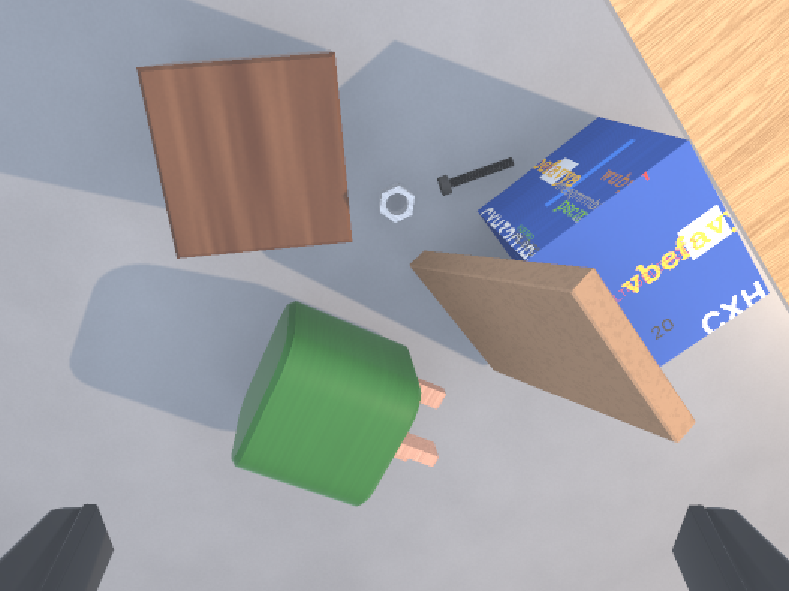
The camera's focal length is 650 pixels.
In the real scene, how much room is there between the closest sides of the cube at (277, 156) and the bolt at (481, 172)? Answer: 28 mm.
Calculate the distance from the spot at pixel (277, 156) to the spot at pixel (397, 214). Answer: 54 mm.
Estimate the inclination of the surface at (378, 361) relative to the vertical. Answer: 2 degrees.
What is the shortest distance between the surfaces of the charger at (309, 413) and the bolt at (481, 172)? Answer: 47 mm.
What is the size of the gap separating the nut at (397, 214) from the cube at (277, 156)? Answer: 10 mm.
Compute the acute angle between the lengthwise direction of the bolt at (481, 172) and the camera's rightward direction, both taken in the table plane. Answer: 18 degrees.
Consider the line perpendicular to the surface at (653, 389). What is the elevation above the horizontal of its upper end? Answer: 70 degrees.
